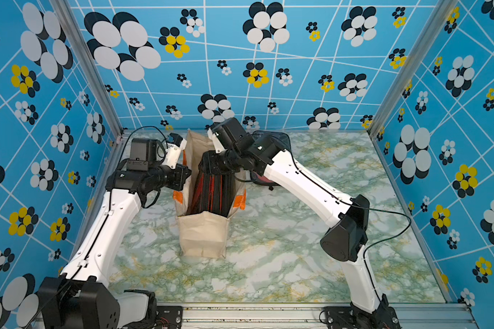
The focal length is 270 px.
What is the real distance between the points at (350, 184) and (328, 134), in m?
0.27
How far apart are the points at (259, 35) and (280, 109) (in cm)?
35.5
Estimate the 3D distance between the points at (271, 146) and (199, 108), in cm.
65.9
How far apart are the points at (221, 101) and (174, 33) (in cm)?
33.4
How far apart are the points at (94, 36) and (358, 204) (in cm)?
97.3
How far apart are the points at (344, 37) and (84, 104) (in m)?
0.98
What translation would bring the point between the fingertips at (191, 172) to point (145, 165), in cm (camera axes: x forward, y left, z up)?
-20.1, 7.3, 2.7
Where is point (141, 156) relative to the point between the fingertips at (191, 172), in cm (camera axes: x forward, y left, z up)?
-20.2, 8.2, 4.7
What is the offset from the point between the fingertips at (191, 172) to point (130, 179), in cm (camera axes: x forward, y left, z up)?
-25.2, 8.9, 0.1
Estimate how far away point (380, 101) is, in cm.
113.6
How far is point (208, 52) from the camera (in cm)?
97.9
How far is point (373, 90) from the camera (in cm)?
109.3
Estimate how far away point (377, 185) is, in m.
1.05
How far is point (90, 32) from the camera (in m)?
0.91
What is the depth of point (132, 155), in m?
0.60
